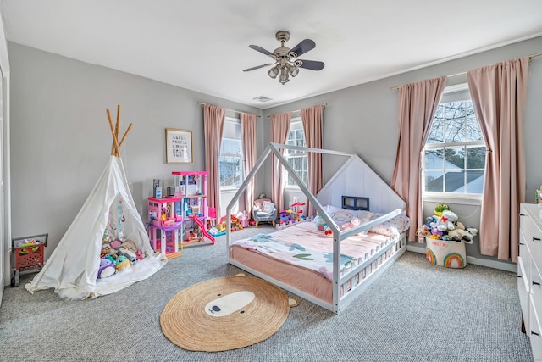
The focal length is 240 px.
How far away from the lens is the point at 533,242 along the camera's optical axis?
143cm

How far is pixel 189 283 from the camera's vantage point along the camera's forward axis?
99.4 inches

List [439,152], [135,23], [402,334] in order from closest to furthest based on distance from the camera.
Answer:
[402,334] → [135,23] → [439,152]

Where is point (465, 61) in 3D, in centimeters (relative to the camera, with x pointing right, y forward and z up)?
(237, 296, 146)

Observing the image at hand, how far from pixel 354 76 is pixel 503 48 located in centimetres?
164

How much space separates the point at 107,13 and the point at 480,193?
4430mm

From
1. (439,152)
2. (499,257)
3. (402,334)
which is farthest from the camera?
(439,152)

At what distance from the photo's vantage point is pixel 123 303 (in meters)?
2.14

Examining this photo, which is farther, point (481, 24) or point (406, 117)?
point (406, 117)

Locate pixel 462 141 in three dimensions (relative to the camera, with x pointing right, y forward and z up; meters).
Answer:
(2.44, 3.09, 0.51)

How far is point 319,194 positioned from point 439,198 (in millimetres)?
1753

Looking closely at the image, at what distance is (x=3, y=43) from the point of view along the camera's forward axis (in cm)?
221

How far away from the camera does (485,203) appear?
2.82 meters

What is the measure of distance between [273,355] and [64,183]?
315 centimetres

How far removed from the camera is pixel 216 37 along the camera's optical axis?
2568 mm

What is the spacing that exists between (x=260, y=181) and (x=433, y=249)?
3405 mm

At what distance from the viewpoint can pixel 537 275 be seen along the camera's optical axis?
1290mm

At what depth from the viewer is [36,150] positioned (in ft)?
9.24

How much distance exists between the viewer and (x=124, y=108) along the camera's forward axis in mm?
3475

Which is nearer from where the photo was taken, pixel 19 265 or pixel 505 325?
pixel 505 325

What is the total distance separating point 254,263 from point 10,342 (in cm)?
191

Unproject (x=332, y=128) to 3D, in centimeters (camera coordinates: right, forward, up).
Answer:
(108, 429, 93)

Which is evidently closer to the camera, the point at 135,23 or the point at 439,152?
the point at 135,23
